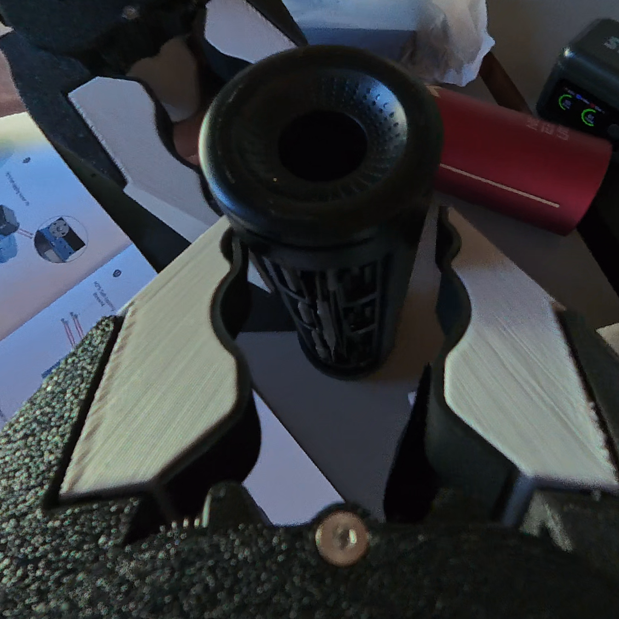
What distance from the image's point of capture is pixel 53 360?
0.28 m

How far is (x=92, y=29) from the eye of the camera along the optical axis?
0.510 ft

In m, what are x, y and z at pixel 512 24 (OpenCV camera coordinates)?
(0.170, -0.240, 0.327)

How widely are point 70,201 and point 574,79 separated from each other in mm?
337

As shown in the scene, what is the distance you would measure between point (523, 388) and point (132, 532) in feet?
0.20

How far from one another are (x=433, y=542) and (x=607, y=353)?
0.167 feet

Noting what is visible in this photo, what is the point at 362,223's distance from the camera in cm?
9.2

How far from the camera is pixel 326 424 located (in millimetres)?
252

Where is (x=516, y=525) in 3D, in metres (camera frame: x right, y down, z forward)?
(0.031, 0.031, 0.067)

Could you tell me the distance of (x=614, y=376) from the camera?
74 millimetres

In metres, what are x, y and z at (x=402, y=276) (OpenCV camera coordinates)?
(0.029, -0.011, 0.133)

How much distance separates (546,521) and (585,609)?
12 mm

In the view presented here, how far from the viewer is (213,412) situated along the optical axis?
75 mm

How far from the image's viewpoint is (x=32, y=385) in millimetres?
276

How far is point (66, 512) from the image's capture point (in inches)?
2.55

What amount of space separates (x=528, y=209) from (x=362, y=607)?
245mm

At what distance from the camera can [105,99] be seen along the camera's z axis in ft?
0.52
